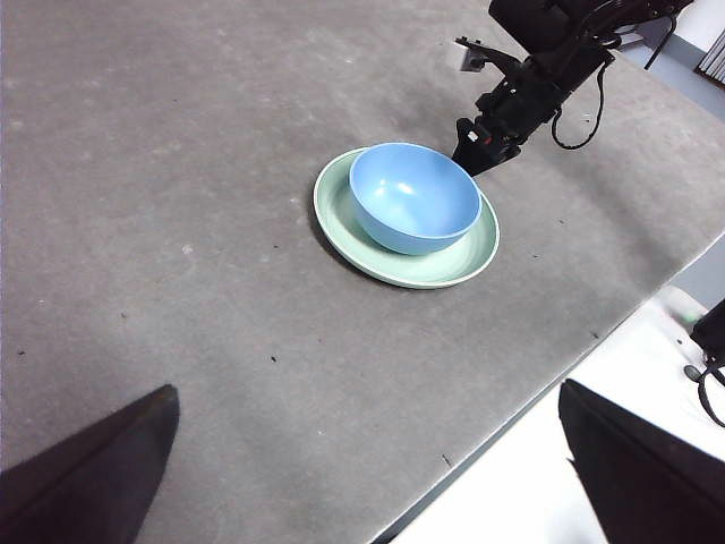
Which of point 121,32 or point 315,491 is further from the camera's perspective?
point 121,32

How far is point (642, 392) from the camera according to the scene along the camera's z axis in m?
0.49

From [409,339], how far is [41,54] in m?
0.53

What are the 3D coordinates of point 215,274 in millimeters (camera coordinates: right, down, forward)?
(-138, 2, 457)

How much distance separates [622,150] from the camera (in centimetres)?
75.7

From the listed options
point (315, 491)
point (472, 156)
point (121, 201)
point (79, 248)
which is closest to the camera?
point (315, 491)

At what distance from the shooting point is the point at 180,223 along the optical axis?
1.582 feet

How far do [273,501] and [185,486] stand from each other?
6.0 cm

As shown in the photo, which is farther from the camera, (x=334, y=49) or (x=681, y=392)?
(x=334, y=49)

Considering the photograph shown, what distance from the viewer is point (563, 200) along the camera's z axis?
25.52 inches

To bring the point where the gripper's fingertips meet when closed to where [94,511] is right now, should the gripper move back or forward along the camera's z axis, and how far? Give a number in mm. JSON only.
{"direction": "back", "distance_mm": 32}

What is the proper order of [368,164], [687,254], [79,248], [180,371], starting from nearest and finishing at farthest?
[180,371] < [79,248] < [368,164] < [687,254]

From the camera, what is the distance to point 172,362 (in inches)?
15.67

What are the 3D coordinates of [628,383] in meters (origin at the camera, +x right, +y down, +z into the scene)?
(0.245, 0.106, 0.494)

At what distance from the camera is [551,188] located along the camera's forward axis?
65.7 cm

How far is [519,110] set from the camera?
51.7 centimetres

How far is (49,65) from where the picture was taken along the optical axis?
57.9 centimetres

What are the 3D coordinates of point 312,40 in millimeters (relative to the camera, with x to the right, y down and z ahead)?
(-86, -336, 746)

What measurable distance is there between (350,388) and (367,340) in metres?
0.05

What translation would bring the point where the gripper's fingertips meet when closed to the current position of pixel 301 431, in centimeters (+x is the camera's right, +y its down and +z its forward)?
(-5.3, 9.0, 26.6)

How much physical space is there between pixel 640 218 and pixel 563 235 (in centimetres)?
13.4

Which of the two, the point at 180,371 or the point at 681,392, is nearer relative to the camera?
the point at 180,371

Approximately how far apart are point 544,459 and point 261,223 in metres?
0.33

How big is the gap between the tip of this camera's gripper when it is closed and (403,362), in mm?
328

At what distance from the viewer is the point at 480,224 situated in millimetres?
571

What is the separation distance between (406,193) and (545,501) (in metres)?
0.33

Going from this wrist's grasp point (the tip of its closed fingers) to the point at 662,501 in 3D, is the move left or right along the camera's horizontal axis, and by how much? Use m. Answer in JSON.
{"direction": "right", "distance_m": 0.047}
